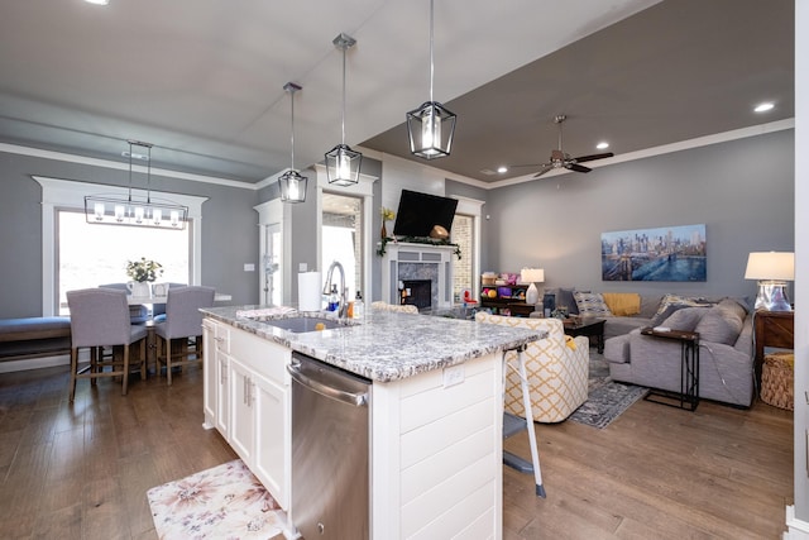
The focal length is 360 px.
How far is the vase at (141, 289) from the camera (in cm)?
403.5
